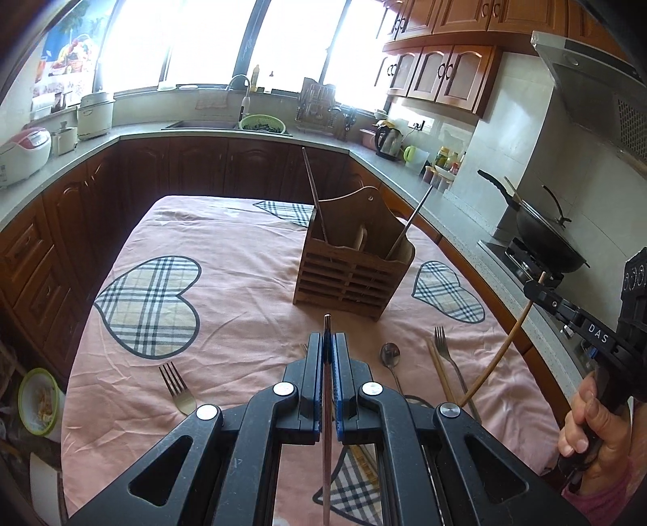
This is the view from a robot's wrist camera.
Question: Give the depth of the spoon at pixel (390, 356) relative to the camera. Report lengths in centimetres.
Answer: The spoon at pixel (390, 356) sits about 36.7 centimeters away.

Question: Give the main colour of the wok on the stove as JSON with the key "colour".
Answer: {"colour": "black"}

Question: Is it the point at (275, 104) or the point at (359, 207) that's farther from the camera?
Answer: Farther: the point at (275, 104)

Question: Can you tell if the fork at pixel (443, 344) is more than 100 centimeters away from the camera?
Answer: Nope.

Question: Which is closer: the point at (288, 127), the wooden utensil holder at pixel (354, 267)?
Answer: The wooden utensil holder at pixel (354, 267) is closest.

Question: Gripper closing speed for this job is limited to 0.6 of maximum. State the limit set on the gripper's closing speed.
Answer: The gripper's closing speed is limited to 0.6 of maximum.

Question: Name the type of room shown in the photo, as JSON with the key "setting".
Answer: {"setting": "kitchen"}

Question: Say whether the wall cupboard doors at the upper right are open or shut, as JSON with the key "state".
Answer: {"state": "shut"}

